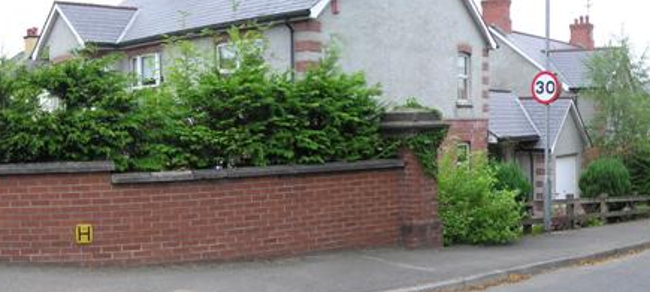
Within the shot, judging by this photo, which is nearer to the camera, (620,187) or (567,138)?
(620,187)

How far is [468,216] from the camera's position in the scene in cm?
1349

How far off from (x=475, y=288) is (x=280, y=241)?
270cm

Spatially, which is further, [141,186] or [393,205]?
[393,205]

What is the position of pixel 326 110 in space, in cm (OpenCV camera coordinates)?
(2, -52, 1190)

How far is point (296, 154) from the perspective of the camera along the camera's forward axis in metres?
11.7

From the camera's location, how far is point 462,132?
2352cm

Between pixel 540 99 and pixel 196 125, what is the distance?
8.10 metres

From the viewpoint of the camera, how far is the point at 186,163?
10.8 m

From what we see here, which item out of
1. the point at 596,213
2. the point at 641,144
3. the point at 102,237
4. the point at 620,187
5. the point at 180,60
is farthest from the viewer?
the point at 641,144

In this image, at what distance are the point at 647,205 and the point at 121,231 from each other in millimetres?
18244

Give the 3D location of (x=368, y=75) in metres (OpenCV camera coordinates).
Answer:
(1.06, -1.71, 20.01)

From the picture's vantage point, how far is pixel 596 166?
2444 cm

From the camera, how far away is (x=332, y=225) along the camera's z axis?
11757mm

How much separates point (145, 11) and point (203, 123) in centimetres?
1453

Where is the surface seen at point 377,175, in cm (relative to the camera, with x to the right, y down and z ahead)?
(79, 45, 1233)

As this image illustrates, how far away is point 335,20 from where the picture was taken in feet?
62.3

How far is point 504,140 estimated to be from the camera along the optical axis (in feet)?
86.2

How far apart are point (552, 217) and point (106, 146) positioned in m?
10.7

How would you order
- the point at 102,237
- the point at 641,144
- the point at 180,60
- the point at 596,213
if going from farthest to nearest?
the point at 641,144
the point at 596,213
the point at 180,60
the point at 102,237

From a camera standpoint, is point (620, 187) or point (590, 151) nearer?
point (620, 187)

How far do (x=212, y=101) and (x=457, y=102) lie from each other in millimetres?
13215

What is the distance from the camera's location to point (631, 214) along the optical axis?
2222 centimetres
